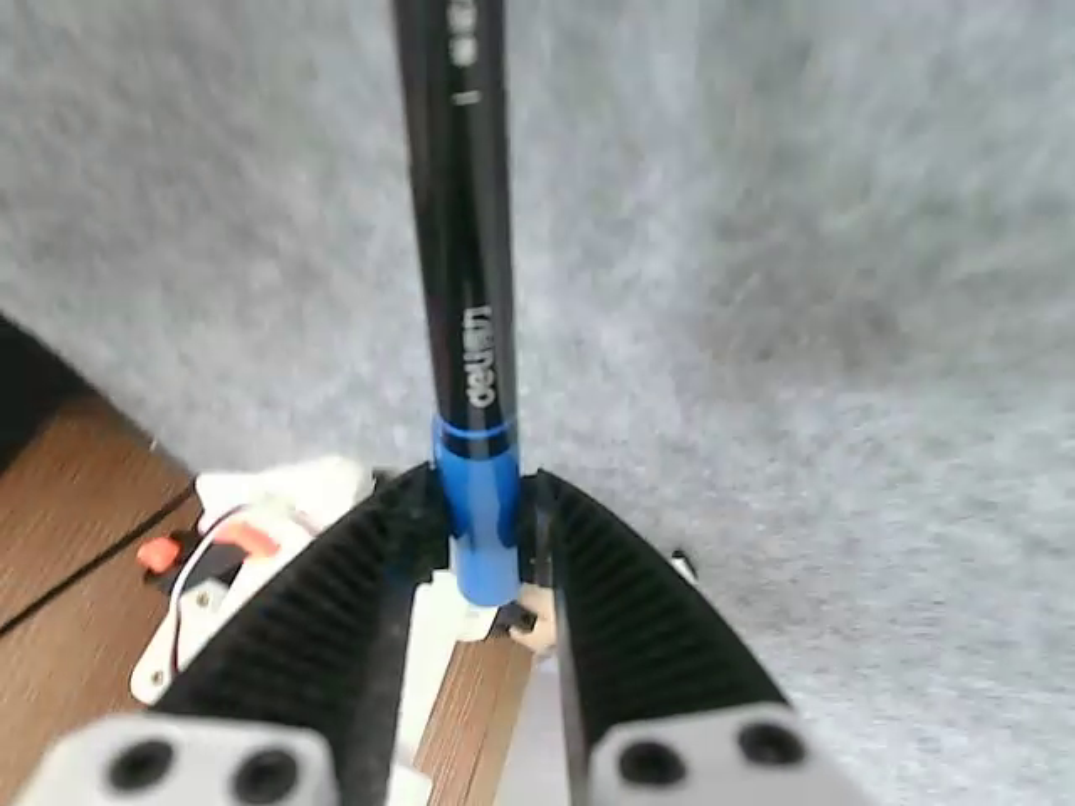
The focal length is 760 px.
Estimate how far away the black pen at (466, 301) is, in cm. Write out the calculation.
Physical size ≈ 1.2 cm
Endpoints: (426, 303), (513, 300)
Size in pixels = sqrt((513 - 426)^2 + (303 - 300)^2) = 87 px
Depth = focal length * physical size / size in pixels = 760 * 1.2 / 87 = 10.5 cm
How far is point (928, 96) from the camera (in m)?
0.096
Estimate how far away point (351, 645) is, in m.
0.092
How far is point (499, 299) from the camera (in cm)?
10.2
